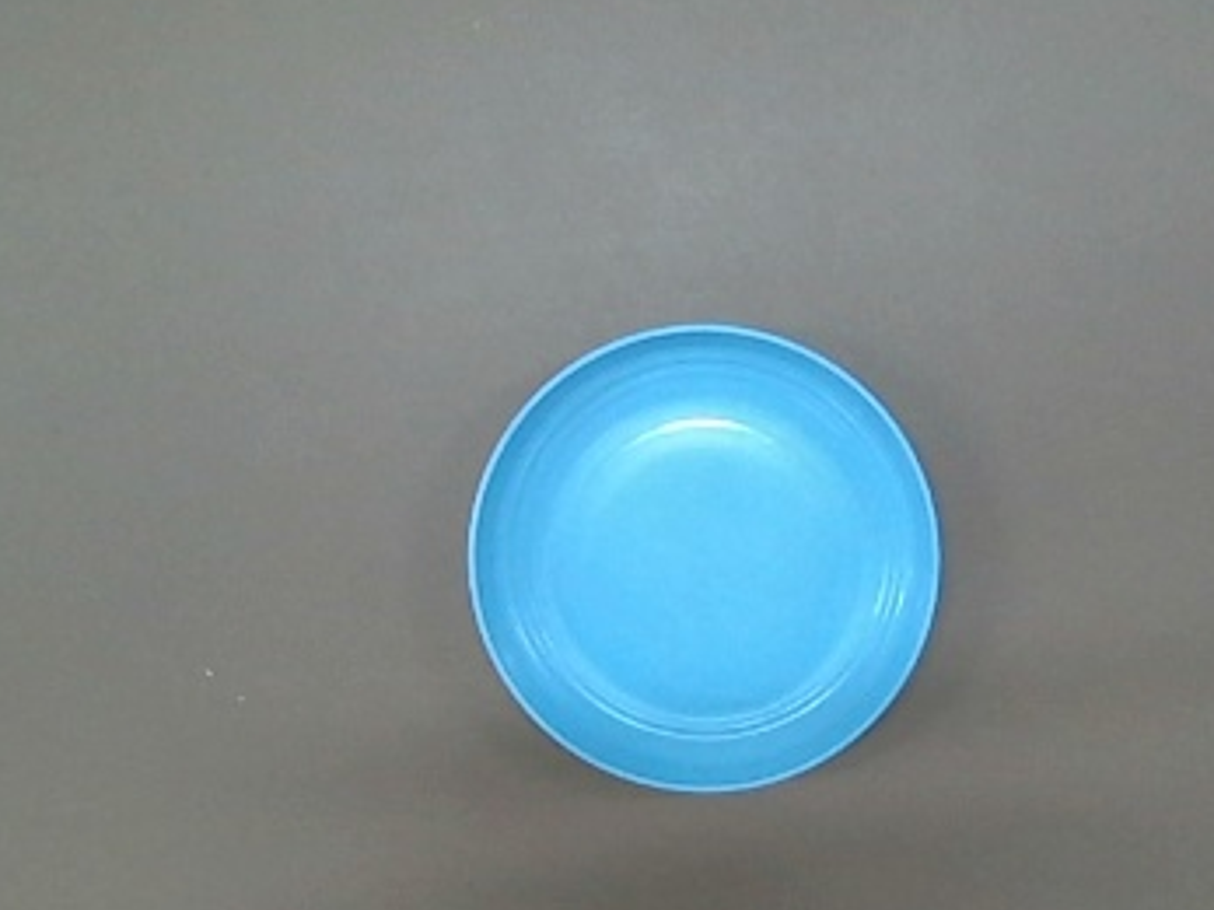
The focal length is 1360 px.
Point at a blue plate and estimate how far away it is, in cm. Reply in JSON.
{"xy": [704, 540], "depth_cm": 58.6}
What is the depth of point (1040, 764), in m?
0.602
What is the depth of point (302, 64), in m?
0.566
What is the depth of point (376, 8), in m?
0.562
